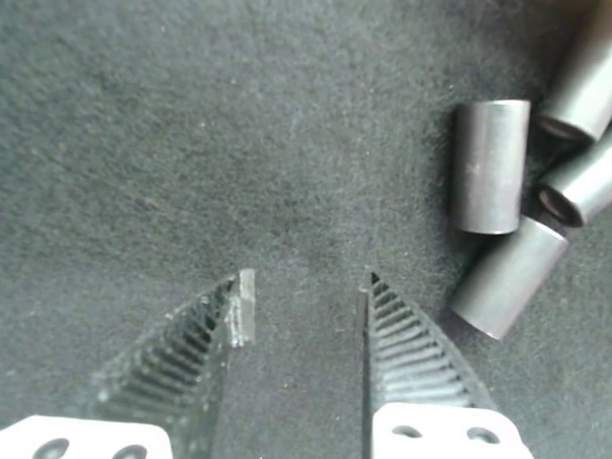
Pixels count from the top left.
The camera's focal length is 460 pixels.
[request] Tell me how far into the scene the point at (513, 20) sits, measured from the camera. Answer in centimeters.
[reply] About 12.3 cm.
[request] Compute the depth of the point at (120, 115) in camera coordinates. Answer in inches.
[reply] About 4.3 in.
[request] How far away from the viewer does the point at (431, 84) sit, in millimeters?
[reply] About 123 mm.
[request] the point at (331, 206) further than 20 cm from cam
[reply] No.
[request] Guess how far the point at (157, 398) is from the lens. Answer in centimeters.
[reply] About 8.3 cm.
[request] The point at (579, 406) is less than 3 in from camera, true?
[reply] No.
